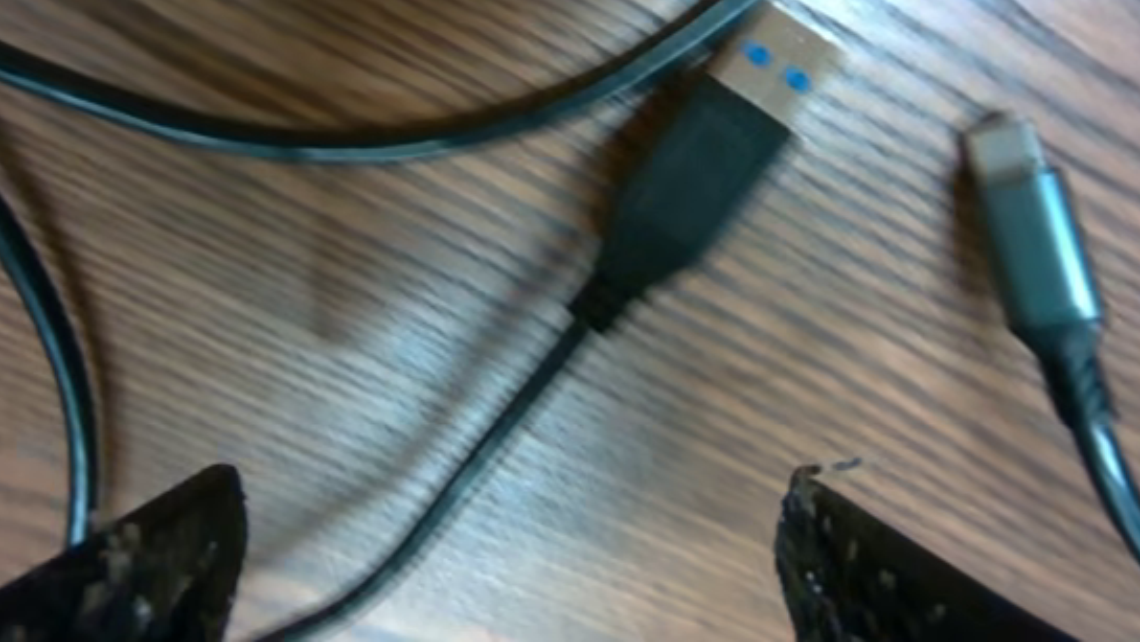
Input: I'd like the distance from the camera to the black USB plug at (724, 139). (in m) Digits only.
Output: 0.088
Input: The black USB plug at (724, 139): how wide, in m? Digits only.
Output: 0.014
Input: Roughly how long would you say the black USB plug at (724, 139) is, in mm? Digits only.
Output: 50
